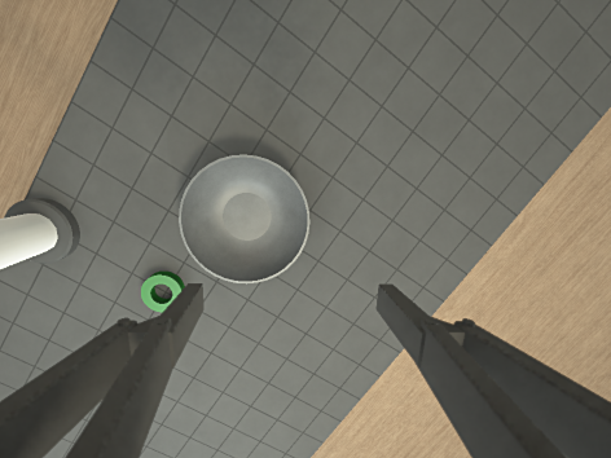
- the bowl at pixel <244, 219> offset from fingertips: 0.05 m to the left, 0.00 m up and 0.27 m forward
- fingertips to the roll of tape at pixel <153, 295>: 0.34 m
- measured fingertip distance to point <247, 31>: 0.36 m
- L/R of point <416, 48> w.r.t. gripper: right
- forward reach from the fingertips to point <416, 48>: 0.28 m
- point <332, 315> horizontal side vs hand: right
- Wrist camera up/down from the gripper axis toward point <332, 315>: down
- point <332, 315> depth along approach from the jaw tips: 0.28 m
